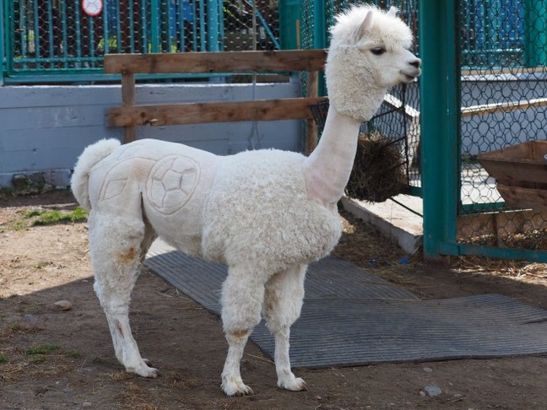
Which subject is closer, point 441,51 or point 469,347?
point 469,347

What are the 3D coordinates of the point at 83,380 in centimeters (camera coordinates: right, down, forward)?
(-93, 86, 441)

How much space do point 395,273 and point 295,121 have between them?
14.7ft

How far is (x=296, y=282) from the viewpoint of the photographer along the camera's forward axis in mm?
4297

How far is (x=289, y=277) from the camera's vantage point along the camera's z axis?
14.0 feet

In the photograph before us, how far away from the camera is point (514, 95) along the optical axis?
10172mm

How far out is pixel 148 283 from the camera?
640cm

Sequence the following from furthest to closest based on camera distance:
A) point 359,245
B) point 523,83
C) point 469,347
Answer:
1. point 523,83
2. point 359,245
3. point 469,347

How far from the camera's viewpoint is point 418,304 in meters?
5.95

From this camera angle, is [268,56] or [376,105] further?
[268,56]

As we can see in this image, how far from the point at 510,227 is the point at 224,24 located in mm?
5907

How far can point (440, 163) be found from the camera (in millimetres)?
6750

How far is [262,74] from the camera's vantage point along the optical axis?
11.3 metres

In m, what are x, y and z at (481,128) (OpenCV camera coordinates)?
(2.44, -0.90, 10.53)

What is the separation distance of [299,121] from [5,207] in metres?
3.72

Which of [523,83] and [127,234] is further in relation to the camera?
[523,83]

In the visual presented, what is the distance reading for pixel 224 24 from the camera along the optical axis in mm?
11359

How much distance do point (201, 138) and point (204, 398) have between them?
21.6ft

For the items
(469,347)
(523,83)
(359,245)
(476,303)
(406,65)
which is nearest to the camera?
(406,65)

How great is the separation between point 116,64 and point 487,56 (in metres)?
3.47

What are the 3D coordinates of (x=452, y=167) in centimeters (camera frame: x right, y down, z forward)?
(133, -28, 668)

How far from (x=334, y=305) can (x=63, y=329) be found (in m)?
1.71

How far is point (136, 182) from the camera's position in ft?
14.4
